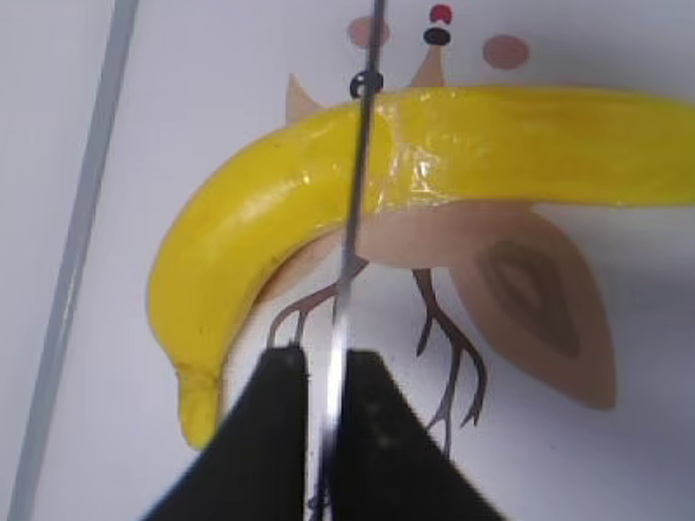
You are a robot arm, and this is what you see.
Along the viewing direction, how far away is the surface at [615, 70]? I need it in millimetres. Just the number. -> 262
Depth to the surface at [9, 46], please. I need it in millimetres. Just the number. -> 296
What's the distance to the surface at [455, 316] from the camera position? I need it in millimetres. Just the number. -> 267
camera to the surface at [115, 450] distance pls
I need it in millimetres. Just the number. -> 286
